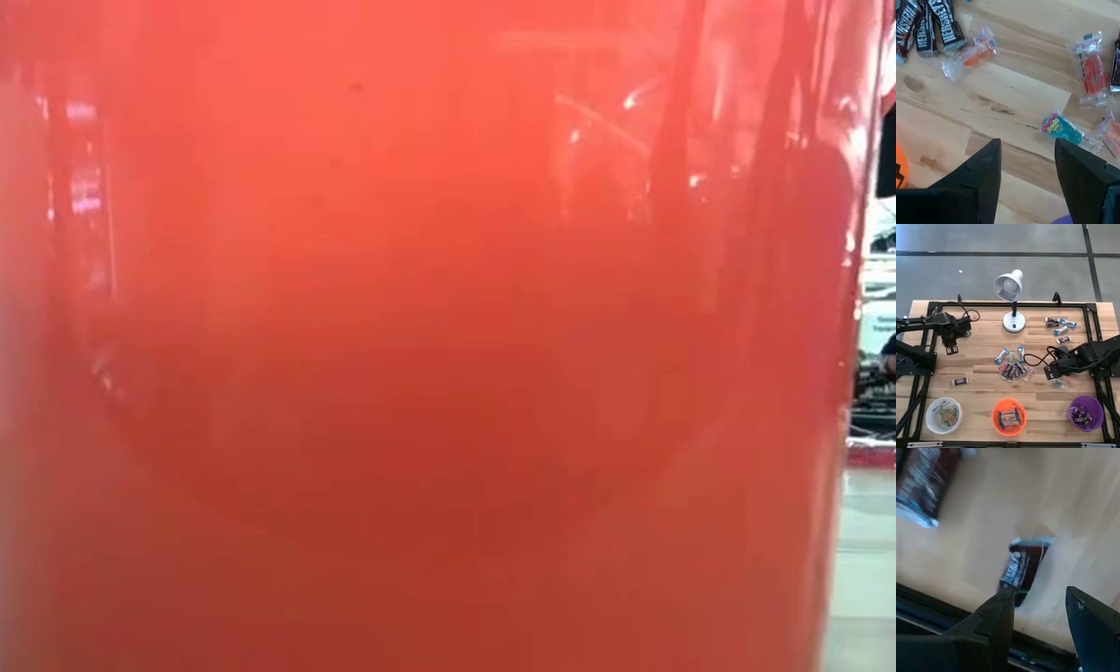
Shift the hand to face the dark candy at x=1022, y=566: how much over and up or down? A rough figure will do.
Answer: 11 mm to the left, then 3 mm up
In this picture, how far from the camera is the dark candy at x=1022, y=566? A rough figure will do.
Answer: 145 mm
